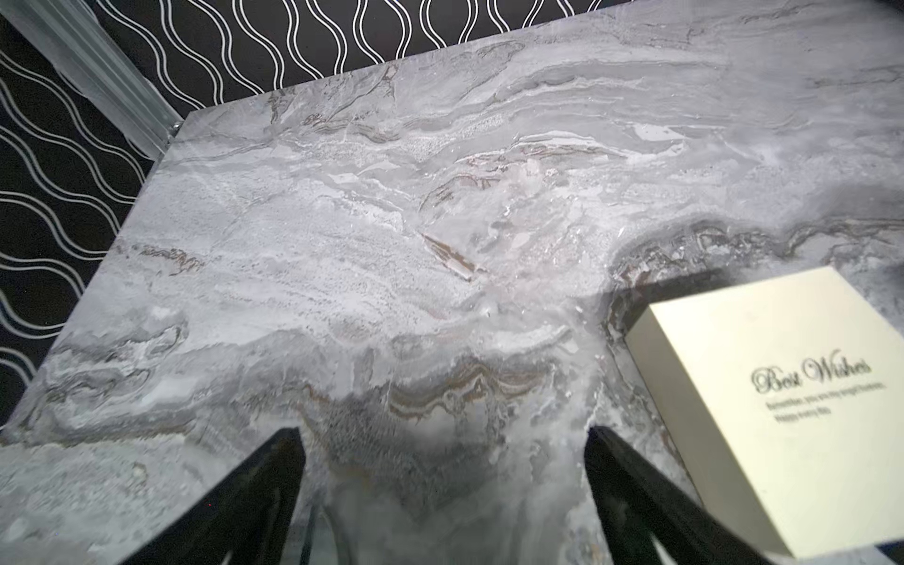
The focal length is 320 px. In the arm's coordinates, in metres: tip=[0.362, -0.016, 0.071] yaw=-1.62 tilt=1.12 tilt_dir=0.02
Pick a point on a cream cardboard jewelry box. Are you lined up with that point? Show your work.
Cream cardboard jewelry box: at (770, 363)
Going straight down, the gripper lands at: (465, 471)
Offset right in the picture ≈ 0.119 m
Offset up in the picture ≈ 0.027 m
Picture right, in the arm's axes = (cos(yaw), sin(yaw)) = (cos(-1.62), sin(-1.62)) = (-0.049, -0.999)
Picture up, in the arm's axes = (-sin(yaw), cos(yaw)) = (0.999, -0.049)
Move = offset right * picture right + offset up * picture up = 0.119 * (-0.049, -0.999) + 0.027 * (0.999, -0.049) = (0.021, -0.120) m
Goal = tip + move = (0.362, -0.016) + (0.021, -0.120) = (0.383, -0.136) m
Distance to move = sqrt(0.021^2 + (-0.120)^2) = 0.122 m
Lined up (within 0.02 m)? 0.122 >= 0.02, so no
